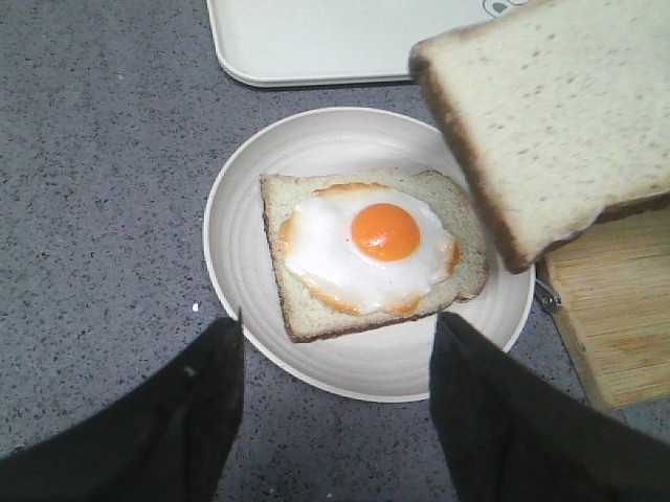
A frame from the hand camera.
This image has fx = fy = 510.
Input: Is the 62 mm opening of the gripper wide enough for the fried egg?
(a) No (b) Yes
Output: (a) No
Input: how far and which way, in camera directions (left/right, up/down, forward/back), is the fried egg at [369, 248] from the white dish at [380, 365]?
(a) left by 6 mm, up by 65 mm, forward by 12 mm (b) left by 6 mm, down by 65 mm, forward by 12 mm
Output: (a) left by 6 mm, up by 65 mm, forward by 12 mm
